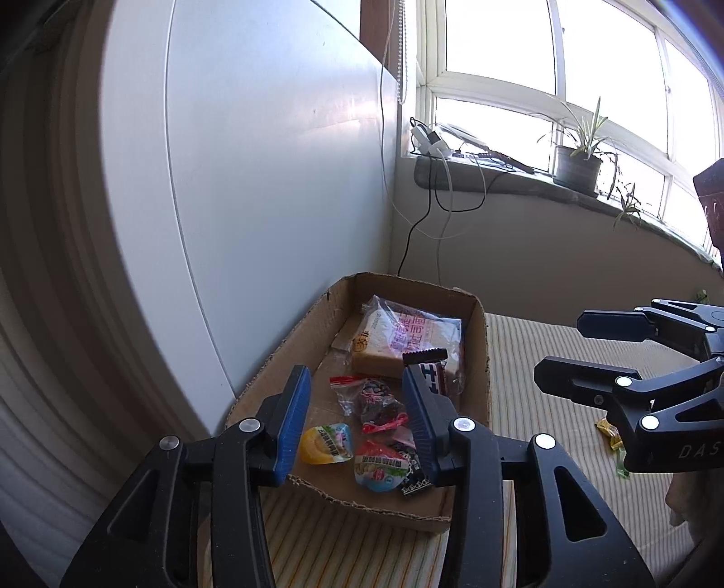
the yellow jelly cup seen at 325,444 or the cardboard box seen at 481,344 nearer to camera

the yellow jelly cup

the point at 442,180 or the point at 581,325 nearer to camera

the point at 581,325

the point at 486,376 or the point at 569,165 nearer to camera

the point at 486,376

the point at 443,357 or the point at 237,410 nearer to camera

the point at 237,410

Please report the distance between the lens and the point at 386,537.

about 5.7 in

Give the 3D distance separating the cardboard box seen at 481,344 and the yellow jelly cup seen at 325,444.

about 6.8 in

